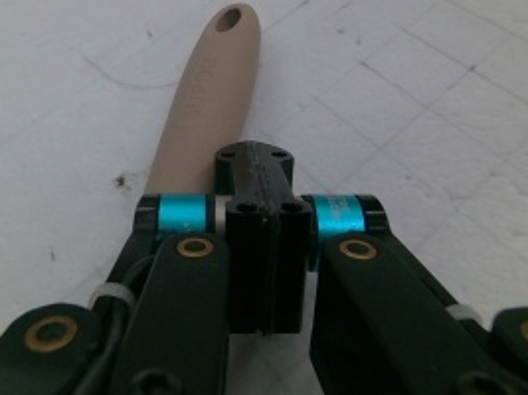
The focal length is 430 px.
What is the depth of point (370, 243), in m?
0.067
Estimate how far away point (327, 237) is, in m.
0.076
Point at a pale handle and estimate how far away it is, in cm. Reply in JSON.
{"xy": [206, 117], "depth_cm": 10.3}
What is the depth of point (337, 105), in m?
0.124
